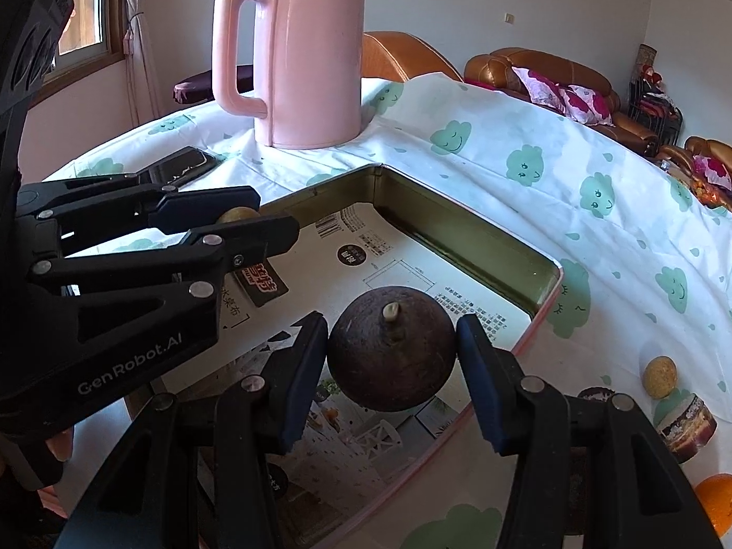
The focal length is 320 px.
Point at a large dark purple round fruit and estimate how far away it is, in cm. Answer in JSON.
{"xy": [392, 340], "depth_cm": 10.0}
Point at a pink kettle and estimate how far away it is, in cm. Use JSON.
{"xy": [308, 8], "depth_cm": 25.2}
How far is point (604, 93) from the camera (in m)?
2.565
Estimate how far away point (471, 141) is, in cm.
35.9
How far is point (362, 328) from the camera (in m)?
0.106
